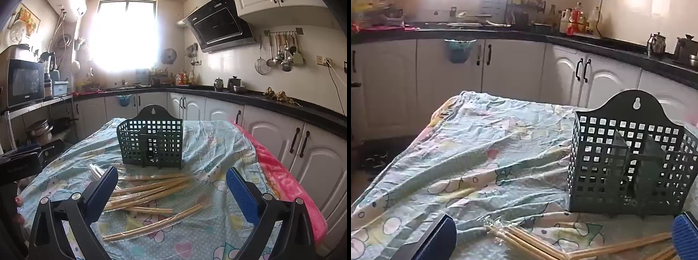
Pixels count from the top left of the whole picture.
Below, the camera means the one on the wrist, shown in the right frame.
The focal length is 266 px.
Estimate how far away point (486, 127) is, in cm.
55.7
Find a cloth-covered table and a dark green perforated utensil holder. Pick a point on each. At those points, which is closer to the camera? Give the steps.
Cloth-covered table: at (483, 170), depth ≈ 40.8 cm
Dark green perforated utensil holder: at (633, 166), depth ≈ 33.5 cm
Depths: 33.5 < 40.8
Closer to the camera: dark green perforated utensil holder
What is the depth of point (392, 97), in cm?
127.4
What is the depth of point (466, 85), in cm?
149.1
